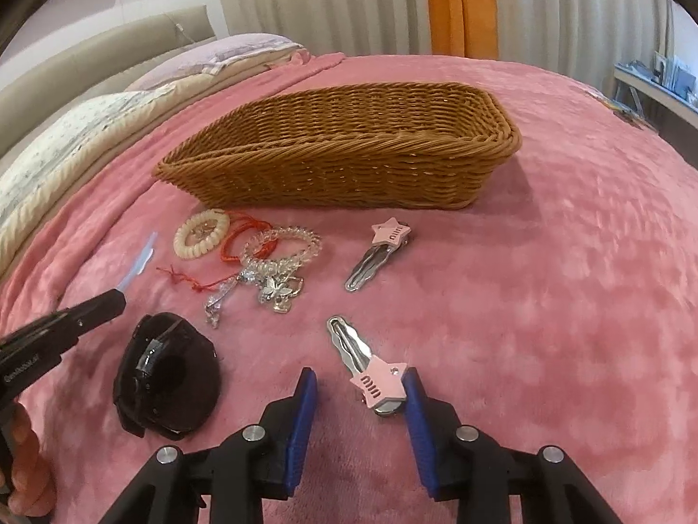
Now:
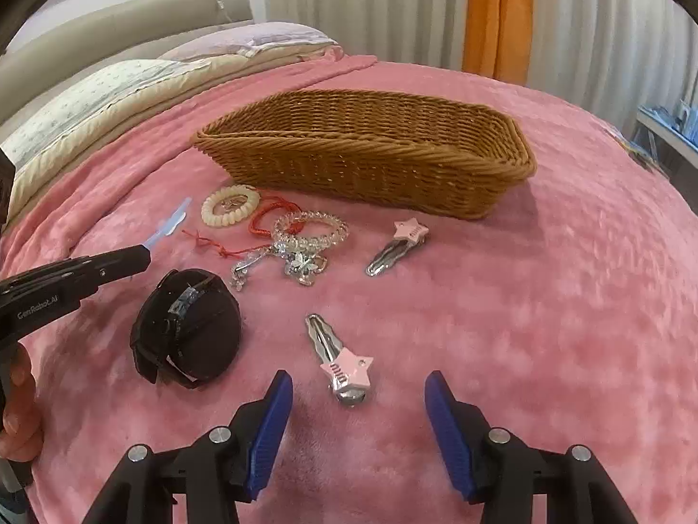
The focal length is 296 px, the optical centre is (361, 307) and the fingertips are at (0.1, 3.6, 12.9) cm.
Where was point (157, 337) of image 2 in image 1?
[134, 392]
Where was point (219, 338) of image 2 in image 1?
[198, 384]
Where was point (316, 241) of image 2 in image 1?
[286, 262]
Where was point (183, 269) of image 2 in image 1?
[155, 313]
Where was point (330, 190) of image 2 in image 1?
[302, 200]
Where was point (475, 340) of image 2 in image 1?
[476, 350]
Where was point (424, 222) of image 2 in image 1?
[405, 220]
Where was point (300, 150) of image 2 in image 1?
[258, 163]
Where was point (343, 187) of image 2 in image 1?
[314, 195]
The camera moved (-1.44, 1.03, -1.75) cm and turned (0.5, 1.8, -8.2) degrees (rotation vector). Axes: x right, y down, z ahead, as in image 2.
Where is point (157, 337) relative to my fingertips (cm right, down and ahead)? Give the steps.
In image 1: (134, 392)
Lens distortion: too large to triangulate
Depth by eye ≈ 11.6 cm
Right of the camera ≈ -9.7 cm
Down from the camera ≈ 1.4 cm
From the fingertips = (right, down, depth) − fingertips = (-9.7, 1.4, 11.6) − (0.1, 3.6, 12.9) = (-9.8, -2.2, -1.3) cm
Would the fingertips close on that exact spot? no
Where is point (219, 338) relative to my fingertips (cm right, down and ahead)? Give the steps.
In image 1: (198, 384)
Lens distortion: too large to triangulate
Depth by eye ≈ 12.8 cm
Right of the camera ≈ -6.7 cm
Down from the camera ≈ 1.4 cm
From the fingertips = (right, down, depth) − fingertips = (-6.7, 1.4, 12.8) − (0.1, 3.6, 12.9) = (-6.8, -2.2, -0.1) cm
Would the fingertips close on that exact spot? no
